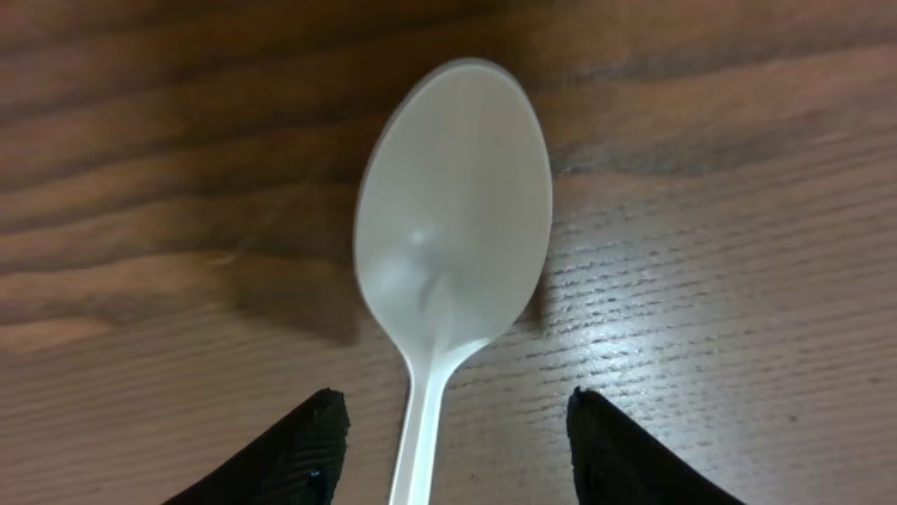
> Before grasping the white utensil handle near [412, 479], what lateral and vertical alignment move is needed? Reply in plain English.
About 1.0cm left and 3.8cm down.
> What tool-frame translation puts the tip on the white spoon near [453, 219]? Reply in plain English.
That's 0.1cm right, 3.7cm up and 1.6cm forward.
> How much does the wrist need to advance for the fingertips to be even with the white utensil handle? Reply in plain English.
1.3cm in the pointing direction.
